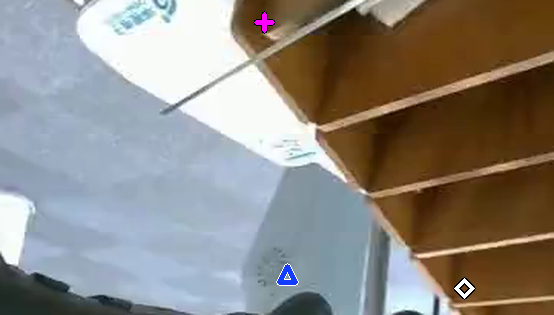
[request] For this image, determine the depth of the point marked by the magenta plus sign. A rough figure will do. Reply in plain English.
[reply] Looks like 17 centimeters.
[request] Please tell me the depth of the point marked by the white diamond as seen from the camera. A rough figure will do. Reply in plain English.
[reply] Roughly 20 centimeters from the viewpoint.
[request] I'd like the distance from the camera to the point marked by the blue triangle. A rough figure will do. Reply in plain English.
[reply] I'd estimate 143 centimeters.
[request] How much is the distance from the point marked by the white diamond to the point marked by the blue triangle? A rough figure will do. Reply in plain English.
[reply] About 124 centimeters, straight-line.
